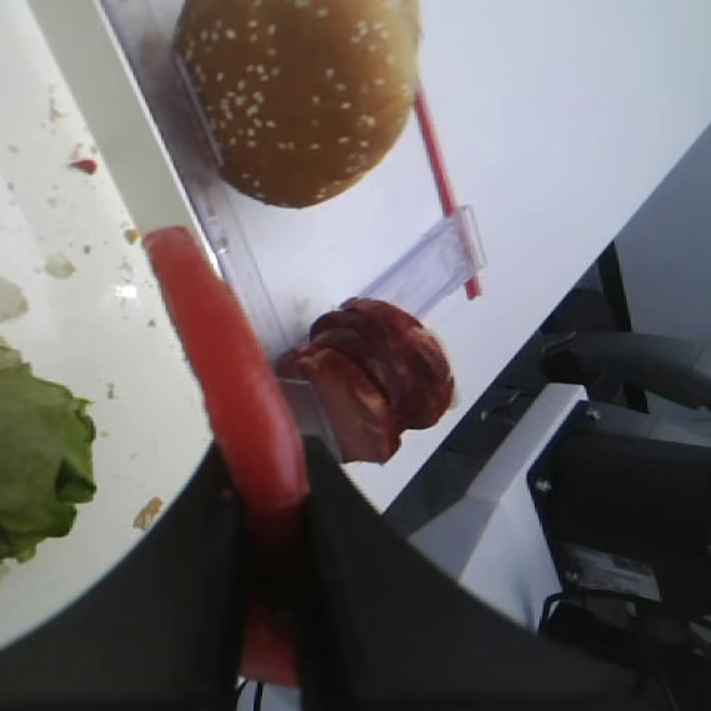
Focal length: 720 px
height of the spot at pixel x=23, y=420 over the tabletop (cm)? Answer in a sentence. Relative to the tabletop, the height of the spot at pixel x=23, y=420 is 5.3 centimeters.
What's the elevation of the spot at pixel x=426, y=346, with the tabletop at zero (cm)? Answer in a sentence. Relative to the tabletop, the height of the spot at pixel x=426, y=346 is 6.2 centimeters.
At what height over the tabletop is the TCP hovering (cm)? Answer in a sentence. The tool tip's height over the tabletop is 13.8 centimeters.
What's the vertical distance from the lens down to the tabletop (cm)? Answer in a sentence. The lens's height over the tabletop is 22.5 centimeters.
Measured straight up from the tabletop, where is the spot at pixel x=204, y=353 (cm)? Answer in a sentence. Relative to the tabletop, the height of the spot at pixel x=204, y=353 is 14.5 centimeters.
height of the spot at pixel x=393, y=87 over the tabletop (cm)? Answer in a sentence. Measured up from the tabletop, the spot at pixel x=393, y=87 is at 9.2 centimeters.
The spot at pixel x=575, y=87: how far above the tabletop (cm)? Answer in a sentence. Relative to the tabletop, the height of the spot at pixel x=575, y=87 is 0.0 centimeters.
